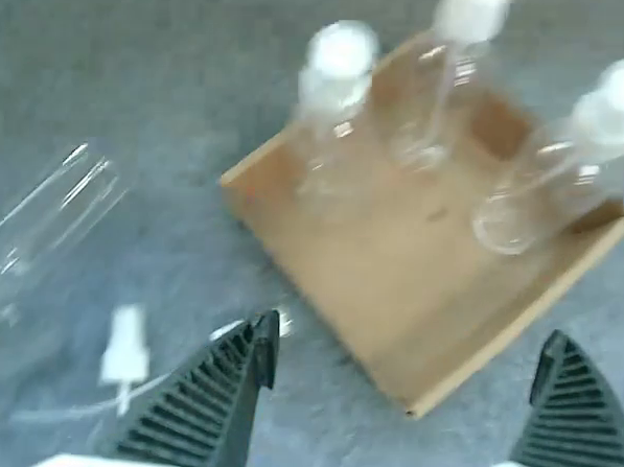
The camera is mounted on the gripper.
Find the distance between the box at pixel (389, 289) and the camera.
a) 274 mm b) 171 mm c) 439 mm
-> a
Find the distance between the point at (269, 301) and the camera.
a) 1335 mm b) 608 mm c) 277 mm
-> c
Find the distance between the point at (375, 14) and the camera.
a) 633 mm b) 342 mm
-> b
